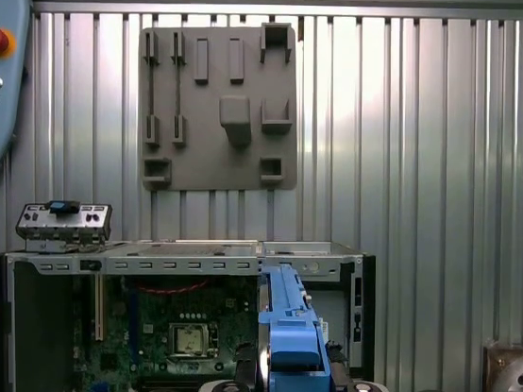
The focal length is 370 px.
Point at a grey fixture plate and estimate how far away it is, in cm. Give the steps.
Position in the image: (220, 166)
Edges: (218, 26), (218, 189)
Size in pixels = 189 - 26 = 163 px
Actual size: about 21.8 cm
Depth = focal length * actual size / size in pixels = 370 * 21.8 / 163 = 49.5 cm
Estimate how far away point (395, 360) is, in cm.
51.6
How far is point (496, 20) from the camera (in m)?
0.52
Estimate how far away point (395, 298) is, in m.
0.52
